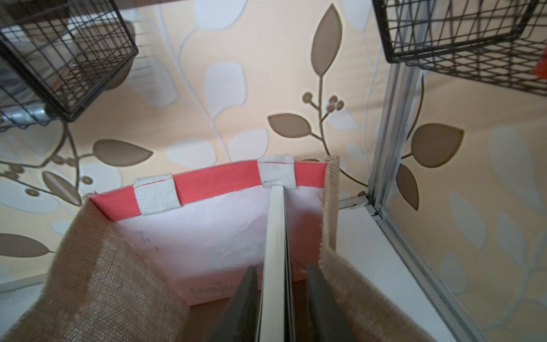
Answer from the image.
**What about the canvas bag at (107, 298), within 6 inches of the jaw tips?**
No.

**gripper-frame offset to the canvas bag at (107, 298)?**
Left 6.7 inches, down 4.1 inches, forward 2.0 inches.

